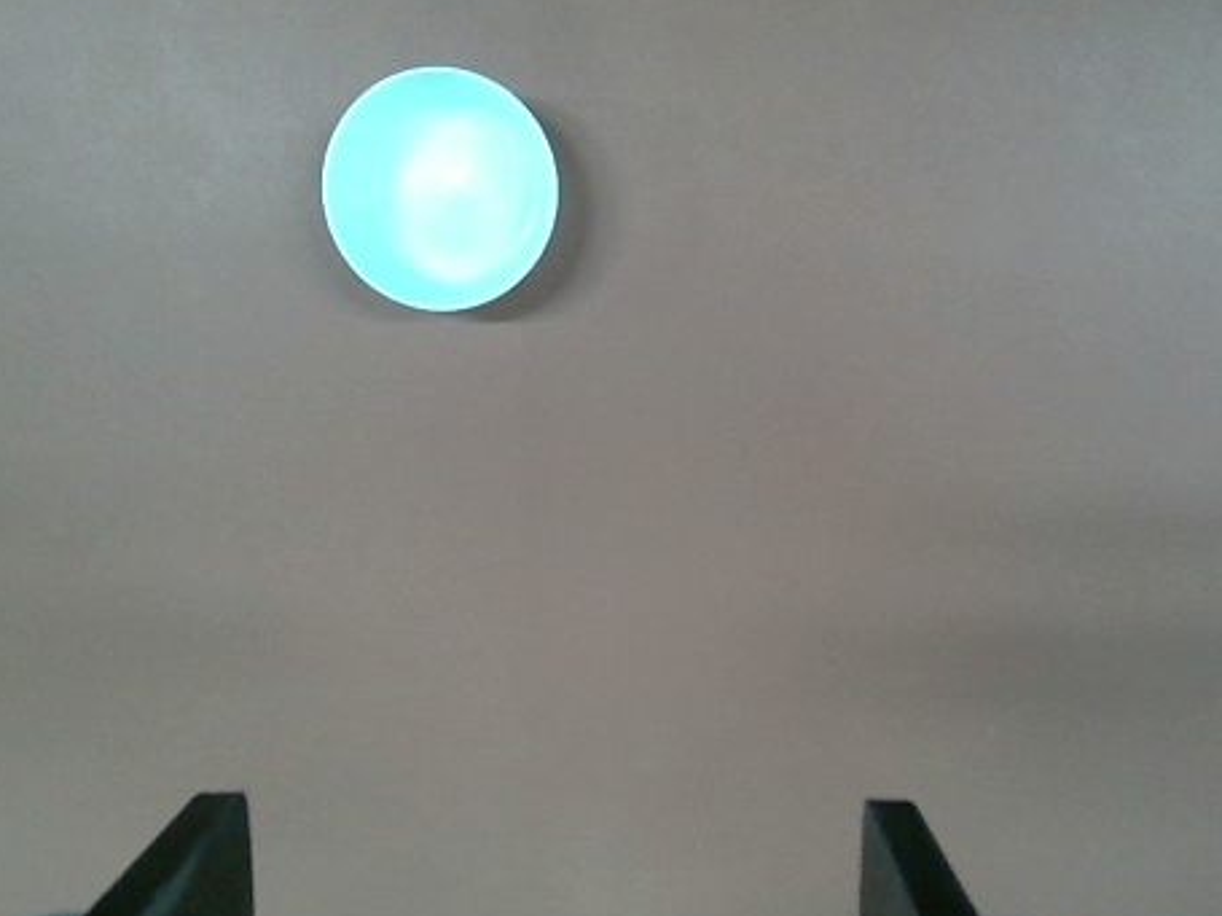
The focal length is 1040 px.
would the light blue bowl seen at (441, 165) be more than 300 mm across
(Y/N)
N.

